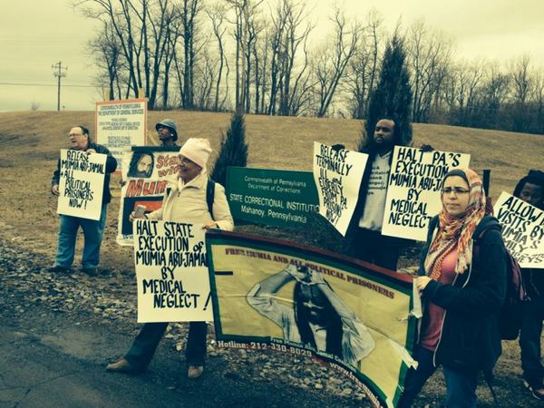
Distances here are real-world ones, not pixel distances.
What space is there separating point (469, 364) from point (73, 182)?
252 inches

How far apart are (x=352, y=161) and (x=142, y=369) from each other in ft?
9.11

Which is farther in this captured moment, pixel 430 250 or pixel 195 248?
pixel 195 248

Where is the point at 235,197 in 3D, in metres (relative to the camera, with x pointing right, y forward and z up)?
(-0.54, 8.28, 0.10)

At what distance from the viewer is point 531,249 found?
4.76 m

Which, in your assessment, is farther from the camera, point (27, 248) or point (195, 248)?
point (27, 248)

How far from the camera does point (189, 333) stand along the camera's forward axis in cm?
471

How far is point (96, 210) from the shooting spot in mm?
7711

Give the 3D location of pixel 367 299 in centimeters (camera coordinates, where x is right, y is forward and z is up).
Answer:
(59, 343, -59)

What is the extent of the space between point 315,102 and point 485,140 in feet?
126

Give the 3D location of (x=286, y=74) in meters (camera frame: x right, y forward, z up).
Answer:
(1.77, 66.06, 15.30)

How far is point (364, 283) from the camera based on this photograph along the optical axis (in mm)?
3422

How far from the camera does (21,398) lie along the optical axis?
4.20 meters

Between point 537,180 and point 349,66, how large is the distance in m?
63.7

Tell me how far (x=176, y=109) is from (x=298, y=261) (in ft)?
162

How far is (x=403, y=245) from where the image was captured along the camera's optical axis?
579 centimetres

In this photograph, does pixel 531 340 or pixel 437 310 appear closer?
pixel 437 310

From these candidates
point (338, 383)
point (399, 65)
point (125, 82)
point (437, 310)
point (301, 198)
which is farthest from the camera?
point (125, 82)

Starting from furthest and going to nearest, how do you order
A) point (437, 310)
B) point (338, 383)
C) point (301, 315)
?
1. point (338, 383)
2. point (301, 315)
3. point (437, 310)

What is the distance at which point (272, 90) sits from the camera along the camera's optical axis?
65.8m

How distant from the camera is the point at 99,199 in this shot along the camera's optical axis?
7.77 metres

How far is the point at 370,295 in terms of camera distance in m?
3.40

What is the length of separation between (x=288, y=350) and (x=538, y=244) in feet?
7.72
